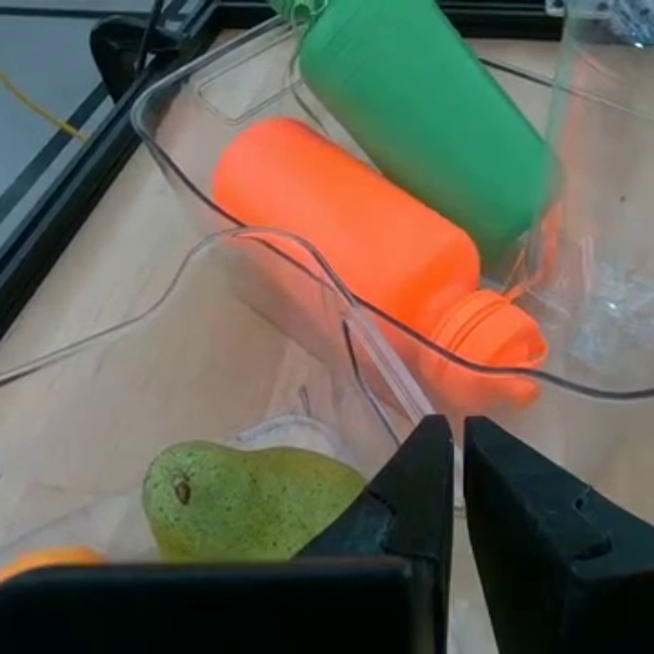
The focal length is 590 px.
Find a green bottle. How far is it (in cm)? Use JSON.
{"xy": [398, 79], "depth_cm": 27.3}
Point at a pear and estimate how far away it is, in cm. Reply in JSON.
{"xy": [237, 502], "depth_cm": 16.3}
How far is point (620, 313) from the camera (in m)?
0.31
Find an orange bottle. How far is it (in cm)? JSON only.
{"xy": [297, 188], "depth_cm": 27.4}
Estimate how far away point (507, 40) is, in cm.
48.3
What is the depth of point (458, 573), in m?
0.24
